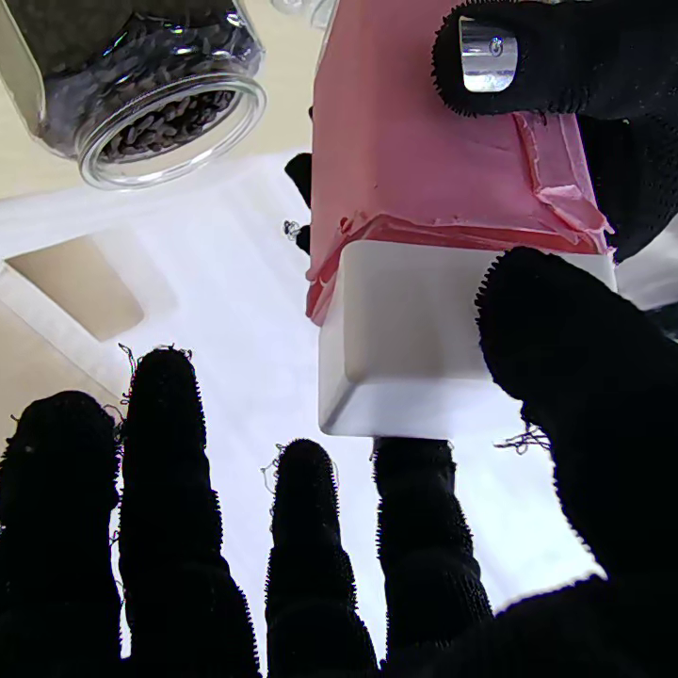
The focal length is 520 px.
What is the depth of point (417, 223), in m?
0.11
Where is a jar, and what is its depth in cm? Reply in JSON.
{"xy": [126, 72], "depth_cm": 20.6}
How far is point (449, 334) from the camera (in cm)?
10.6
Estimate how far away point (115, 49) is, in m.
0.20
